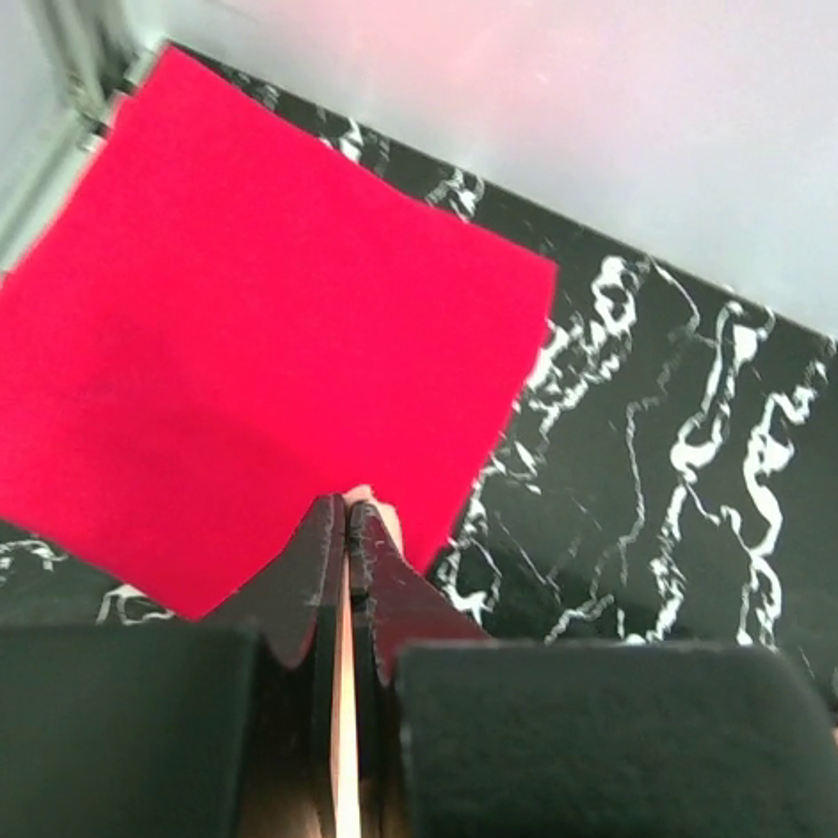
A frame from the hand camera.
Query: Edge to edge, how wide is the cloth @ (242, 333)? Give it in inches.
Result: Roughly 8.6 inches.
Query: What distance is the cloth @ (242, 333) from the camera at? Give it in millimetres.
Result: Roughly 308 millimetres.
